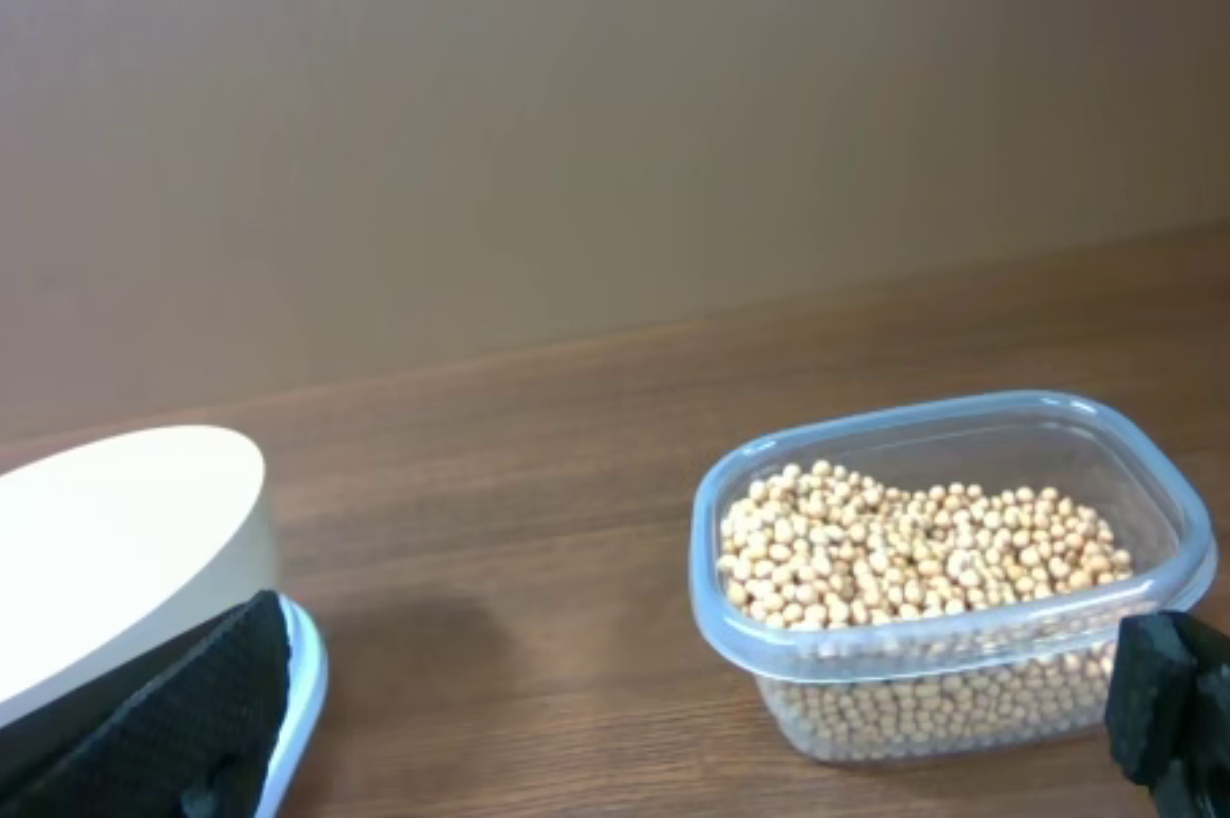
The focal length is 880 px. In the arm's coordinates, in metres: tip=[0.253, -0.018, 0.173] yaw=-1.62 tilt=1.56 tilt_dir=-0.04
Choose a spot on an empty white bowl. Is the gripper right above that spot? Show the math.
Empty white bowl: at (47, 589)
Spot straight below the gripper: below the picture
Error right in the picture: about -0.310 m
Error up in the picture: about 0.209 m
Picture right, in the arm's axes = (cos(yaw), sin(yaw)) = (cos(-1.62), sin(-1.62)) = (-0.049, -0.999)
Picture up, in the arm's axes = (-sin(yaw), cos(yaw)) = (0.999, -0.049)
Move = error right * picture right + error up * picture up = -0.310 * (-0.049, -0.999) + 0.209 * (0.999, -0.049) = (0.224, 0.299) m
Goal = tip + move = (0.253, -0.018) + (0.224, 0.299) = (0.477, 0.281) m
Length of the move = sqrt(0.224^2 + 0.299^2) = 0.374 m
Lined up (within 0.02 m)? 0.374 >= 0.02, so no
